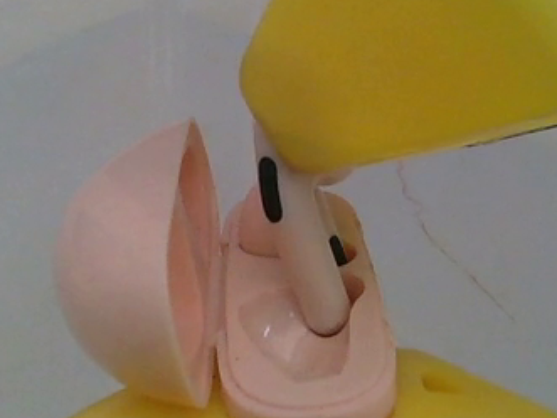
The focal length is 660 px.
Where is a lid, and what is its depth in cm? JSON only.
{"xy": [140, 235], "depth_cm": 6.9}
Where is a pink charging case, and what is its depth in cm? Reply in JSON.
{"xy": [162, 297], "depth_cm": 6.4}
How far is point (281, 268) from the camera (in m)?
0.087
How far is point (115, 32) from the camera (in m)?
0.456
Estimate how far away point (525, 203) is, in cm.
34.5
